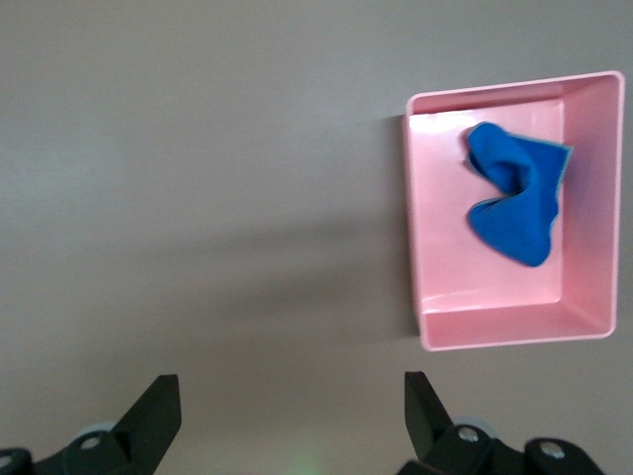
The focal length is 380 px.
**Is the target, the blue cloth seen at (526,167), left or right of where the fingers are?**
right

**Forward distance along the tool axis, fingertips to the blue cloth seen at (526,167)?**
around 12.5 inches

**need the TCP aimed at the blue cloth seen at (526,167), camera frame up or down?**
up

